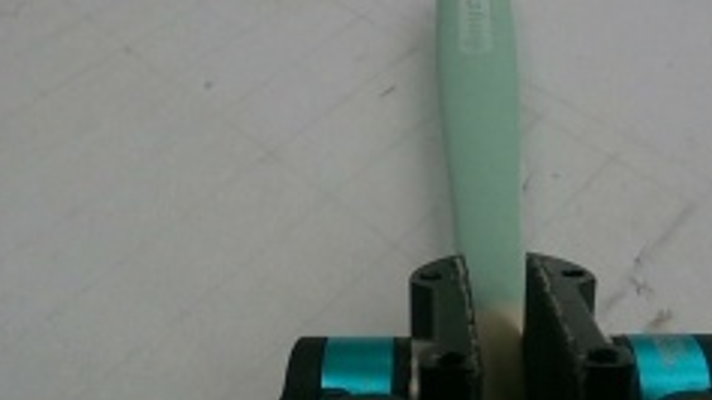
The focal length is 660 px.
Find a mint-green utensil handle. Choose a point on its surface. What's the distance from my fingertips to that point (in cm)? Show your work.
Where the fingertips would meet: pixel (481, 326), depth ≈ 11.2 cm
Mint-green utensil handle: pixel (476, 19), depth ≈ 15.4 cm
Forward = object depth - fingertip depth = 15.4 - 11.2 = 4.2 cm
Right of the fingertips ≈ 0.2 cm
Down from the fingertips ≈ -7.0 cm
Distance = √(forward² + right² + down²) = √(4.2² + 0.2² + (-7.0)²) = 8.2 cm
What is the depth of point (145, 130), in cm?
15.5
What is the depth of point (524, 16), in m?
0.175
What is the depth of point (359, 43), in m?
0.170
